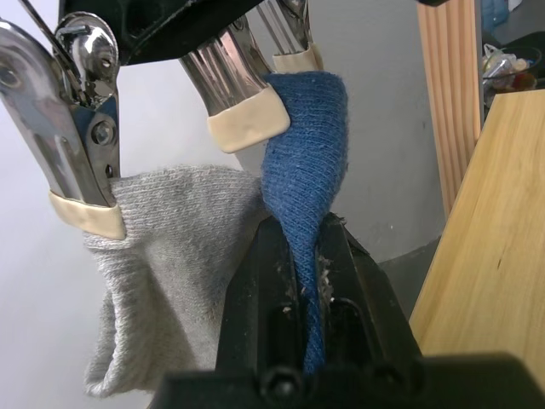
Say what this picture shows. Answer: A grey sock and a blue sock hang from metal clips with cream-coloured tips, and black gripper fingers are pinching the blue one.
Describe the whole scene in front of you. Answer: Shiny metal clips with cream tips hold a grey knitted sock and a blue one, and the lower part of the blue one is between my black gripper fingers. Behind them is a plain pale grey surface. A light wooden surface and a strip of wood are on the right, with some clutter in the top right corner.
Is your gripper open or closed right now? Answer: My gripper is closed on the blue fabric.
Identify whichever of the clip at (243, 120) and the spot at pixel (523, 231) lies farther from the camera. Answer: the spot at pixel (523, 231)
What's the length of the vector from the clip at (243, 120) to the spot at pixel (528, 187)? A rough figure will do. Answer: approximately 30 centimeters
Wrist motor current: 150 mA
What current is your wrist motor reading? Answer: 150 mA
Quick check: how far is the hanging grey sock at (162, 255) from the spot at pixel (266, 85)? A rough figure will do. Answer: approximately 5 centimeters
